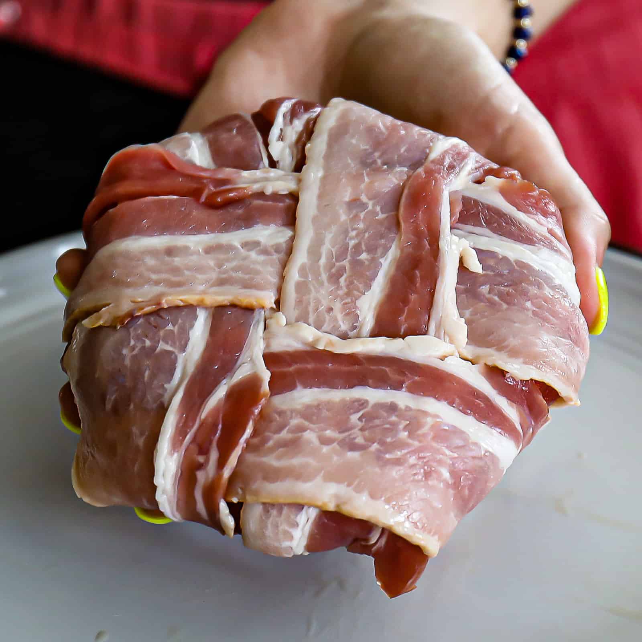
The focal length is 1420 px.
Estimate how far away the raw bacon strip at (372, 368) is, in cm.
30.8
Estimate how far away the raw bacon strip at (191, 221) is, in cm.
32.3
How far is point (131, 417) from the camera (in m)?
0.312
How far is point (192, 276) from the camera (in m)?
0.317
